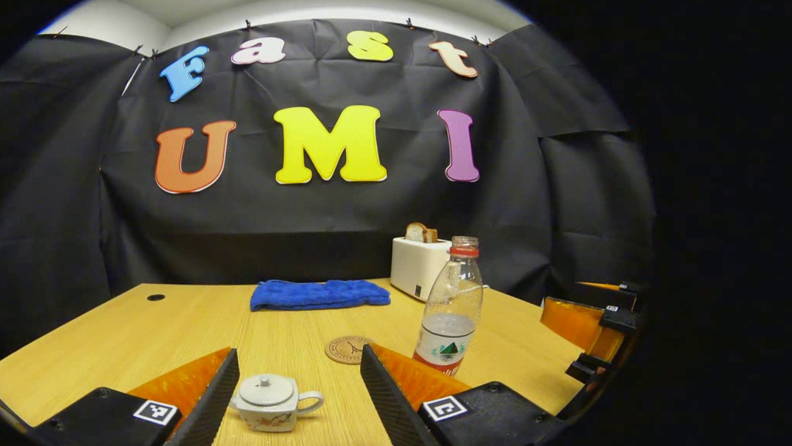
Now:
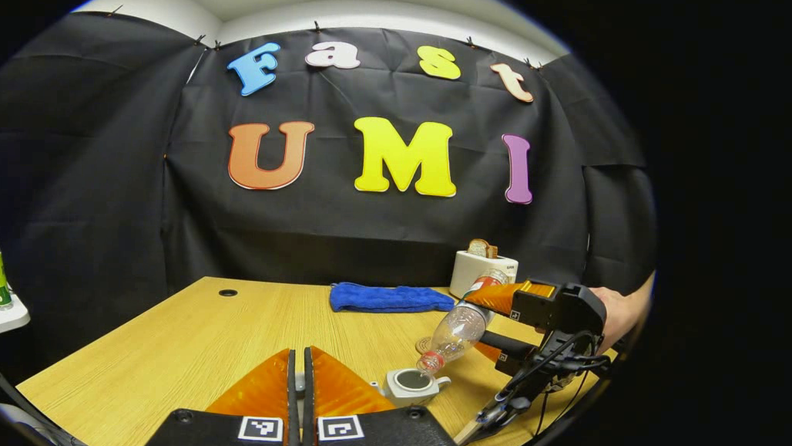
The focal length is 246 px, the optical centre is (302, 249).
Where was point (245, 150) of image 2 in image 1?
[170, 155]
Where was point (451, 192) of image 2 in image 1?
[382, 176]
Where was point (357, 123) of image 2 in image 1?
[277, 115]
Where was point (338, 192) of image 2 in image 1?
[261, 188]
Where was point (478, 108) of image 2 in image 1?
[412, 87]
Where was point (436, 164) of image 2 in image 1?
[362, 148]
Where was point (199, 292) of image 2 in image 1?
[129, 298]
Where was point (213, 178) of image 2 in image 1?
[141, 186]
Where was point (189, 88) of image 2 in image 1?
[123, 99]
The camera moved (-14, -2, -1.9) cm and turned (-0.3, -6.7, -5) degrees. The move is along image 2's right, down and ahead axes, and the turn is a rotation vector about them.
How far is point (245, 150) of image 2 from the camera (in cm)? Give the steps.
Same point in image 1: (170, 155)
Lens distortion: too large to triangulate
Depth ≈ 78.2 cm
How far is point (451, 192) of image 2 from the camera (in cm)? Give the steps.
Same point in image 1: (382, 176)
Lens distortion: too large to triangulate
Depth ≈ 67.2 cm
